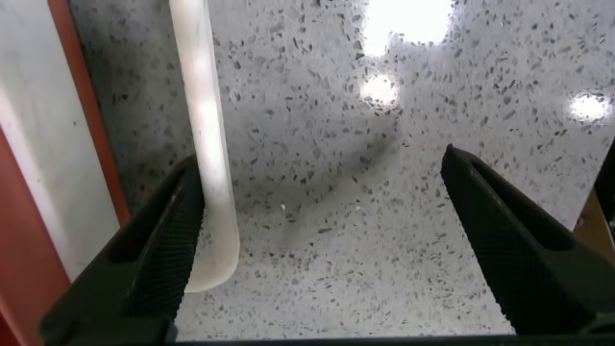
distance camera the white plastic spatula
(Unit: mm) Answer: 104
